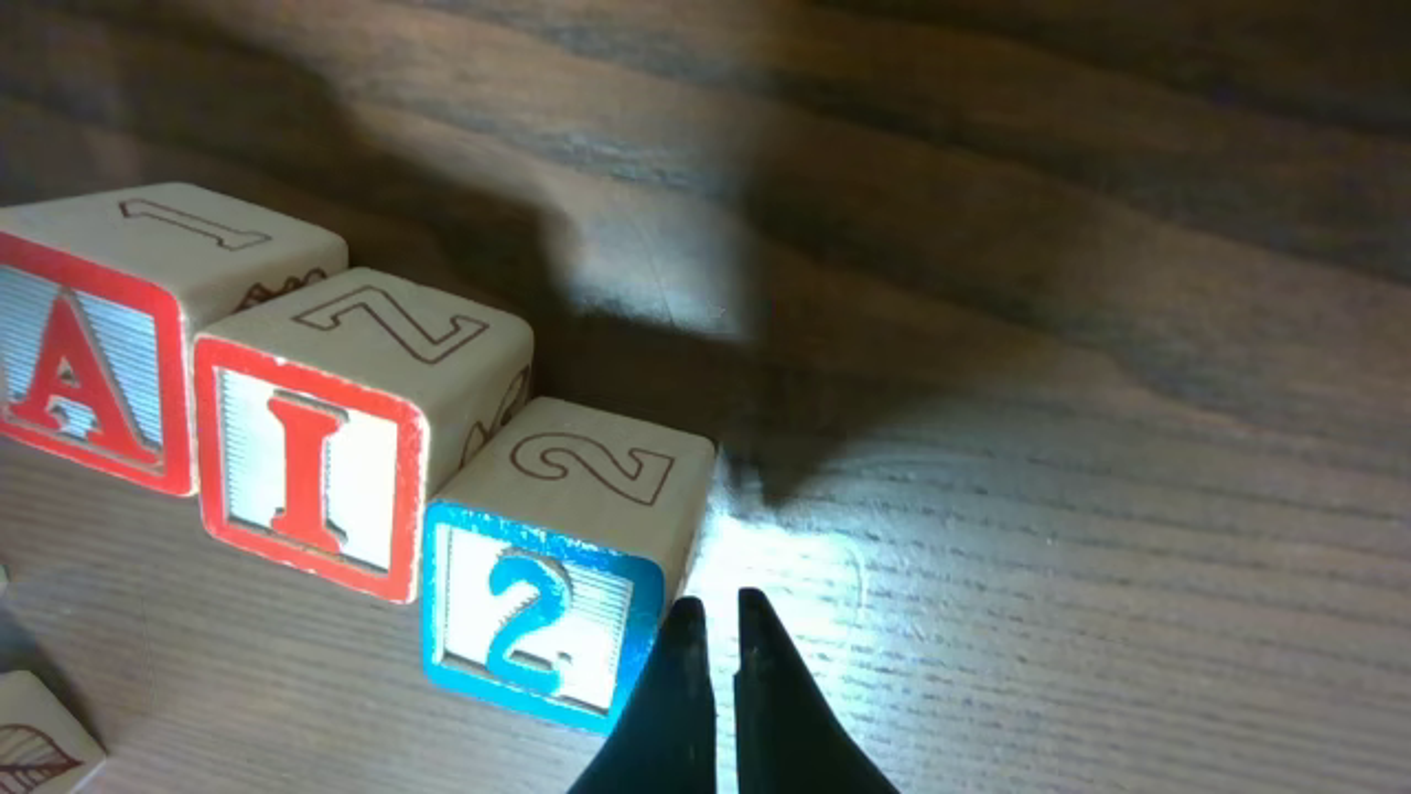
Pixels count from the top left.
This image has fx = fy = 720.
- Which way would you flick the cube @ 364,376, right or left from the camera's view, to widen its gap to the block @ 135,263?
A) left
B) right
- B
- From the camera's view, which side of the block @ 135,263 faces away from the cube @ 364,376, right or left, so a sideways reach there won't hit the cube @ 364,376?
A) right
B) left
- B
